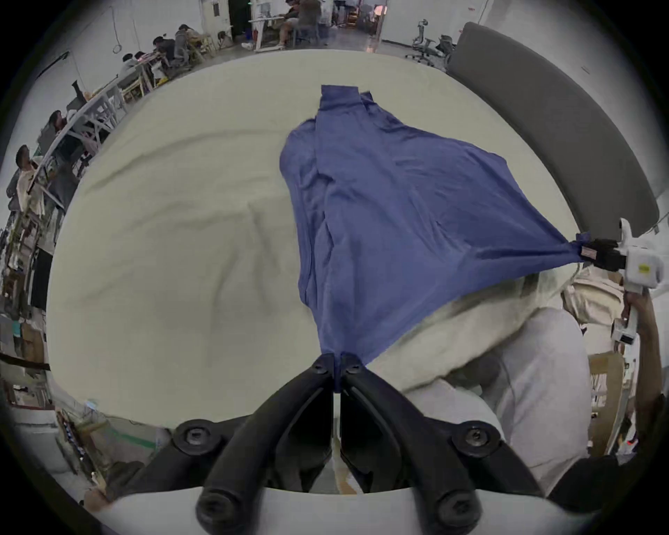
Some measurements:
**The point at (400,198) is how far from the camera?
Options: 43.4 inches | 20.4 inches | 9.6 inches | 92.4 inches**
9.6 inches

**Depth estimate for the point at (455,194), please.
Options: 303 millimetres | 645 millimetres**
303 millimetres

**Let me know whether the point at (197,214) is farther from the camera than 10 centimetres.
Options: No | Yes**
Yes

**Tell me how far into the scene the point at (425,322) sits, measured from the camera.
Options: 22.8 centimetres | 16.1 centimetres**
22.8 centimetres

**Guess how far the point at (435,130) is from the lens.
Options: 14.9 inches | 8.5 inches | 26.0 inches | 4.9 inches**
14.9 inches

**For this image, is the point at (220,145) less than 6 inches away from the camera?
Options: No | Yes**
No

